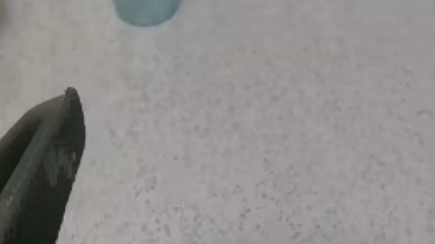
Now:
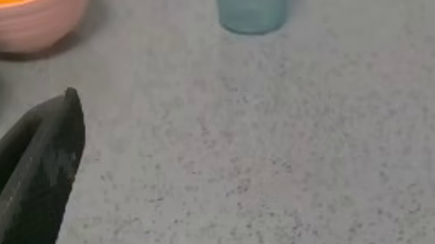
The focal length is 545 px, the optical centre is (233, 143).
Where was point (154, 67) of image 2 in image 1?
[59, 69]
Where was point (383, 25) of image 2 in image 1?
[267, 5]
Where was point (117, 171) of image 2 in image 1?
hidden
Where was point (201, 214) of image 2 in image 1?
[117, 215]
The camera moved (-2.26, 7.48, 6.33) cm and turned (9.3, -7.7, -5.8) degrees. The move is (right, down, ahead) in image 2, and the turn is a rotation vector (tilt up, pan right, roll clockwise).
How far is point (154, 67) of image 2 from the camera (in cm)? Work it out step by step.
Same point in image 1: (59, 69)
Lens distortion: small
Without the rotation = (59, 69) rotated by (-9.3, 7.7, 5.8) degrees = (142, 146)
Shift in y = 146 - 67 = 79 px
Pixels from centre = 146 - 143 = 3 px
Depth = (focal length * move down - pixels from centre * move ahead) / shift = (545 * 7.48 - 3 * 6.33) / 79 = (4076.6 - 18.99) / 79 = 4057.61 / 79 = 51.4 cm
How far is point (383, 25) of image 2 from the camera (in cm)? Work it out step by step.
Same point in image 1: (267, 5)
Lens distortion: small
Without the rotation = (267, 5) rotated by (-9.3, 7.7, 5.8) degrees = (349, 102)
Shift in y = 102 - 25 = 77 px
Pixels from centre = 102 - 143 = -41 px
Depth = (focal length * move down - pixels from centre * move ahead) / shift = (545 * 7.48 - (-41) * 6.33) / 77 = (4076.6 - (-259.53)) / 77 = 4336.13 / 77 = 56.3 cm
